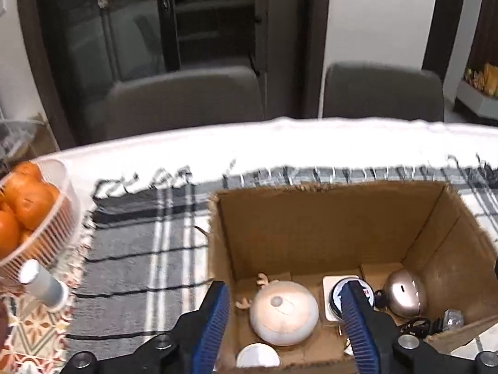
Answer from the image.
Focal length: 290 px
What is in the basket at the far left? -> Orange fruit
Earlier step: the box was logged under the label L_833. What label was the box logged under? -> L_833
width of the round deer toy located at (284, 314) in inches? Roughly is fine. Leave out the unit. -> 3
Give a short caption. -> Gripper over an open box of small items
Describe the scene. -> An open cardboard box holding a round pale toy with antlers and several other small items sits on a table with a plaid cloth. A basket of orange fruit and a small white bottle-like object are on the left, and two dark chairs stand behind the table. Blue gripper fingers reach in from the bottom edge.
